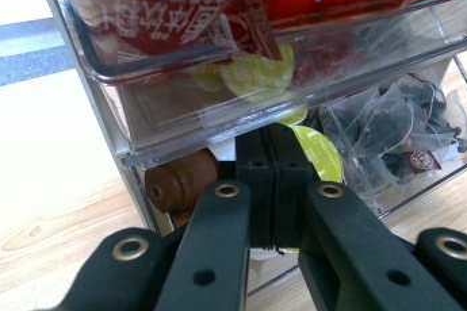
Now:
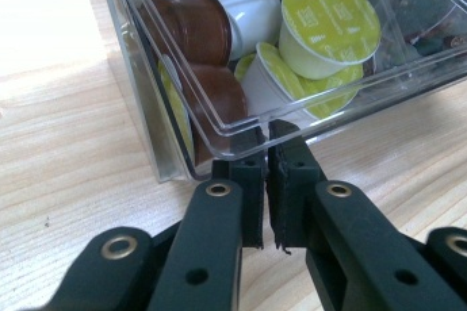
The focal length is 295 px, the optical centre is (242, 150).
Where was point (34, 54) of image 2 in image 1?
[65, 166]
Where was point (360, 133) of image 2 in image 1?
hidden
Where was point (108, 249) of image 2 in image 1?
on the gripper
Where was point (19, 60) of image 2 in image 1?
[53, 172]
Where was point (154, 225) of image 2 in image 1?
out of view
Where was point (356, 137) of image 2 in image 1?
hidden
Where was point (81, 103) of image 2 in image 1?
[104, 211]
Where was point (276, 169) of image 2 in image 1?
on the gripper
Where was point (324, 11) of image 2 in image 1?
hidden
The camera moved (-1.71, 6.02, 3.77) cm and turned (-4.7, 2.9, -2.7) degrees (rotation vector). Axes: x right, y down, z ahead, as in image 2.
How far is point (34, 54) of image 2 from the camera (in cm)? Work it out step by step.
Match in image 1: (65, 166)
Lens distortion: small
Without the rotation = (65, 166) rotated by (4.7, -2.9, 2.7) degrees = (44, 133)
Shift in y = 133 − 54 = 79 px
Pixels from centre = 133 − 150 = -17 px
Depth = (focal length × move down − pixels from centre × move ahead) / shift = (295 × 6.02 − (-17) × 3.77) / 79 = (1775.9 − (-64.09)) / 79 = 1839.99 / 79 = 23.3 cm
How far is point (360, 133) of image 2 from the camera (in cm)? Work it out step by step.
Match in image 1: hidden, so can't triangulate
Depth ≈ 23.2 cm
